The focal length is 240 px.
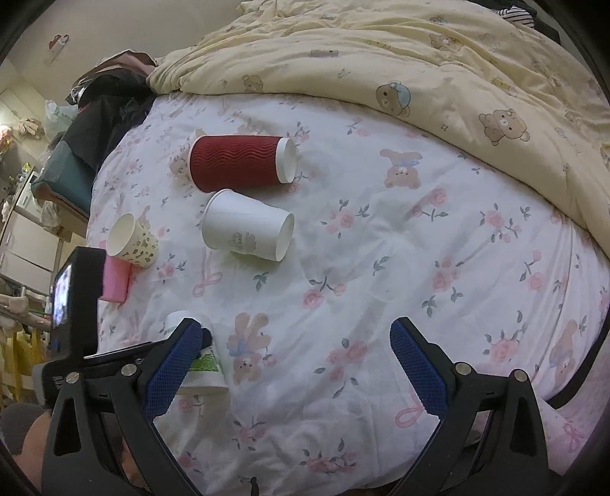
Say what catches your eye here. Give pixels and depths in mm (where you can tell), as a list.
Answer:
- white cup (248, 226): 221 mm
- red cup (239, 162): 263 mm
- bear-print quilt (419, 57)
- floral sheet (381, 267): 214 mm

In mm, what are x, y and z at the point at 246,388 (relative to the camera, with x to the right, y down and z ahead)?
(-49, 134, 202)

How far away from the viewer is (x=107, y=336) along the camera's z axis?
0.285m

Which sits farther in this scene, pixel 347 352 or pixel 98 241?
pixel 98 241

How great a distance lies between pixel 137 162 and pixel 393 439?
26.91 inches

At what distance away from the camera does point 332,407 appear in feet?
0.575

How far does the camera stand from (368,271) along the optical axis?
0.717ft

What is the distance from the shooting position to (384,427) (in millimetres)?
148

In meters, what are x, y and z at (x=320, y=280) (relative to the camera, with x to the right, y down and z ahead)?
(0.025, 0.027, 0.236)

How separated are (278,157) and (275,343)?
201 mm

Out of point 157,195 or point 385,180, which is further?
point 157,195

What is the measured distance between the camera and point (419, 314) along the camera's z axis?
181 millimetres

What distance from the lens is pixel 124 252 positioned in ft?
0.855

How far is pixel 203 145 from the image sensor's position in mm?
268

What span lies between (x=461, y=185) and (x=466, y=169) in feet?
0.096

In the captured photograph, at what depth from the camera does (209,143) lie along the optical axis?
0.881 feet

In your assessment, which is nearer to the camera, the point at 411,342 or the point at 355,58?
the point at 411,342

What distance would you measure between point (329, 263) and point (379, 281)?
5.4 cm
